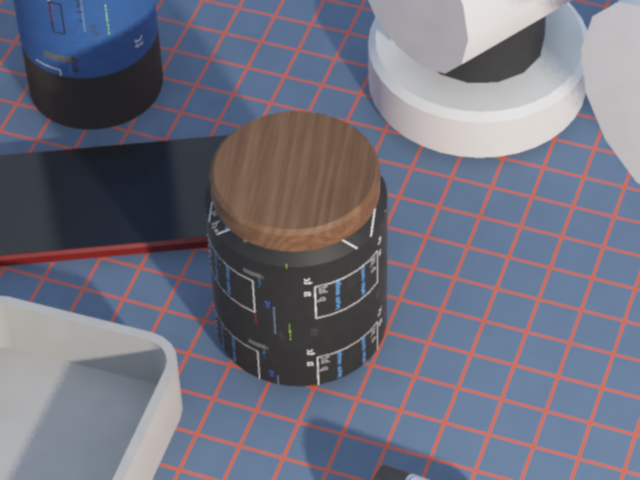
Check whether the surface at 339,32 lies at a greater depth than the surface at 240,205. Yes
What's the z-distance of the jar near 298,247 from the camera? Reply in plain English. Somewhere near 97.7 centimetres.
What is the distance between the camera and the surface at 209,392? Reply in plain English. 105.6 centimetres.
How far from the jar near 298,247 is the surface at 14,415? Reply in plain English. About 17.7 centimetres.
